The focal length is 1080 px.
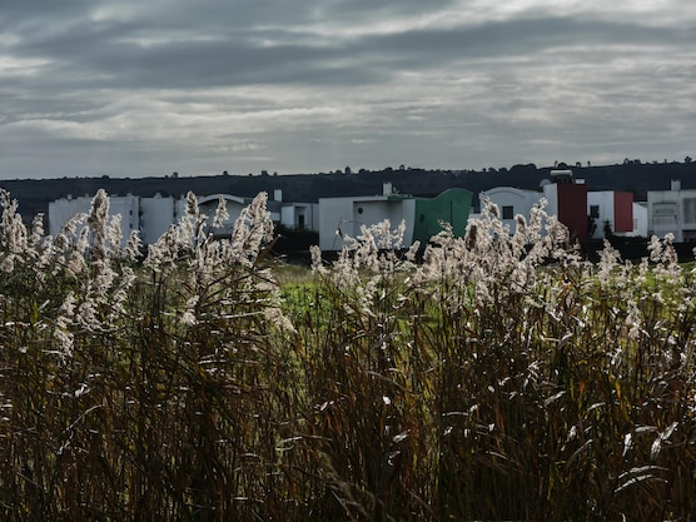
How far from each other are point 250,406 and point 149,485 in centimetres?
55

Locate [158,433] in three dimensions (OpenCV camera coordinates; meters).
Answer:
(-0.69, 0.62, 3.91)

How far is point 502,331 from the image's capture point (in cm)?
440

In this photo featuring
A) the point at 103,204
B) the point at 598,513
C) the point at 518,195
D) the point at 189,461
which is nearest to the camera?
the point at 598,513

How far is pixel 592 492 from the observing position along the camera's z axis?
375cm

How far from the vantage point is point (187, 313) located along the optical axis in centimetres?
391

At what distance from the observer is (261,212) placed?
4721 millimetres

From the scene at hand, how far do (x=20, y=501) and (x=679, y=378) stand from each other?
8.25 ft

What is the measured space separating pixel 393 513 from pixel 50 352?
1.41 meters

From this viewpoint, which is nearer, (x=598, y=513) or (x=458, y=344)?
(x=598, y=513)

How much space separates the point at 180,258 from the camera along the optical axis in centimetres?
486

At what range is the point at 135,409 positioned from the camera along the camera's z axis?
4.06 metres

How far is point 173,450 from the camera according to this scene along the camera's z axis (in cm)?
392

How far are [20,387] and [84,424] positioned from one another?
16.5 inches

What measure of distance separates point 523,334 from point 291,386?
40.3 inches

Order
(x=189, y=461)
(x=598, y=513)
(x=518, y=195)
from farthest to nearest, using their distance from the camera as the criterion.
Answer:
(x=518, y=195), (x=189, y=461), (x=598, y=513)

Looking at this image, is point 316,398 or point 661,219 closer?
point 316,398

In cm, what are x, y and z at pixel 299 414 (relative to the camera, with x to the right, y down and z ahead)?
(-19, 59, 417)

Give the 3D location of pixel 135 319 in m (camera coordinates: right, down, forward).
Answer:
(-0.80, 0.22, 4.09)

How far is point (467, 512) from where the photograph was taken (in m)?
3.66

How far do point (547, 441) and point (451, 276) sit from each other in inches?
80.5

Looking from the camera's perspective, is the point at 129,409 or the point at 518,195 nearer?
the point at 129,409

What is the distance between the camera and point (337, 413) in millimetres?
4028
